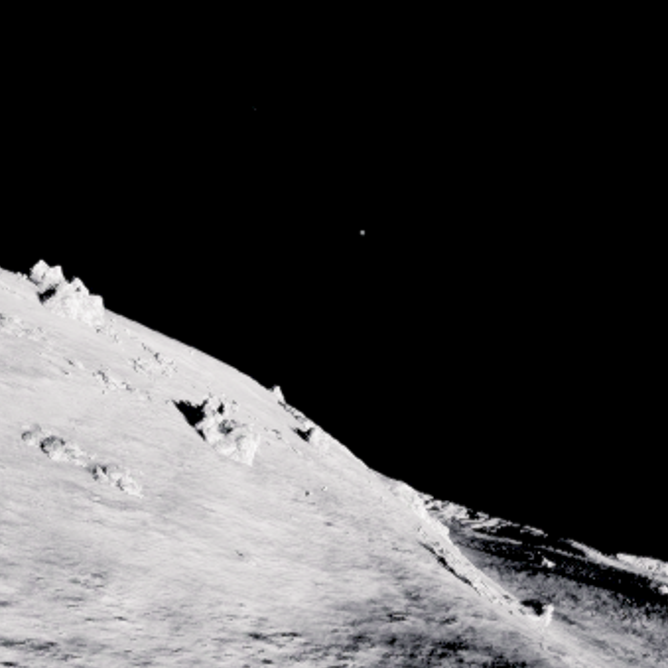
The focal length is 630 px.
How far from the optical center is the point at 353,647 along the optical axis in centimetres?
2642

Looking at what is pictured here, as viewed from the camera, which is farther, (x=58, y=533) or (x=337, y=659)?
(x=337, y=659)

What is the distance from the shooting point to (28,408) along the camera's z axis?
111 ft

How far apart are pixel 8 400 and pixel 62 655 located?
70.6ft

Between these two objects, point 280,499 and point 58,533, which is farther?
point 280,499

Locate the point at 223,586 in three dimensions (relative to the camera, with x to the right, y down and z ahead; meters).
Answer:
(-4.86, 10.81, 26.65)

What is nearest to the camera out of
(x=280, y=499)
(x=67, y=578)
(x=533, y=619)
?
(x=67, y=578)

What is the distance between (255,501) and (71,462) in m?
14.5

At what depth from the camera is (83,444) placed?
111 feet

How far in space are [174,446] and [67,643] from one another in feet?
86.4

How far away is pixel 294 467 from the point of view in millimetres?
58591

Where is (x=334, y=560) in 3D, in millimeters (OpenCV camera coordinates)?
(-319, 13509, 38165)

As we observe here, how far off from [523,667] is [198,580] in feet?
51.3

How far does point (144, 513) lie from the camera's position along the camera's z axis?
2958cm

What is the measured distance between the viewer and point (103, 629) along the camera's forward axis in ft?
59.6

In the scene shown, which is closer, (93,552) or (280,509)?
(93,552)

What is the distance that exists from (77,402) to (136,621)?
22810 millimetres

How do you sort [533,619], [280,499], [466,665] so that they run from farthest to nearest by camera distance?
[533,619]
[280,499]
[466,665]

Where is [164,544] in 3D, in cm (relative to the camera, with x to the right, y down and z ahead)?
(-769, 948, 2744)

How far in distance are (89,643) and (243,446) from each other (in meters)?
31.7

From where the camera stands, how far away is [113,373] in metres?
50.3

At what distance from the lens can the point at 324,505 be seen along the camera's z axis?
50643 millimetres

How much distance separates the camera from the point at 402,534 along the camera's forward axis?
55.1m
